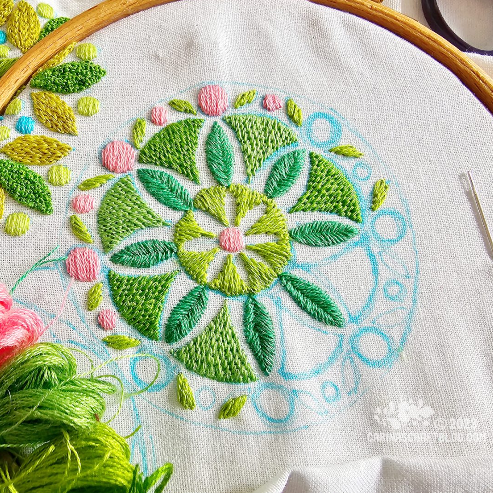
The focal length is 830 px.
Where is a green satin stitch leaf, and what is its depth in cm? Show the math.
Position in the image: (260, 334)
Endpoints: (251, 296), (269, 374)
Size in the image = √((269 - 251)² + (374 - 296)²) = 80 px
Real size ≈ 2.3 cm
Depth = focal length · real size / size in the image = 830 · 2.3 / 80 = 23.9 cm
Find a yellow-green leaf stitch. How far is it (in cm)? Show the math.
Position in the image: (35, 149)
Endpoints: (0, 149), (70, 150)
Size in the image = √((70 - 0)² + (150 - 149)²) = 70 px
Real size ≈ 2.1 cm
Depth = focal length · real size / size in the image = 830 · 2.1 / 70 = 24.9 cm
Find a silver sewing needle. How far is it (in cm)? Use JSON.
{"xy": [483, 219], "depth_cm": 24.7}
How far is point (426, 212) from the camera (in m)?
0.25
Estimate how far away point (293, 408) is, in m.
0.23
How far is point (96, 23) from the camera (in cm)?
26.2
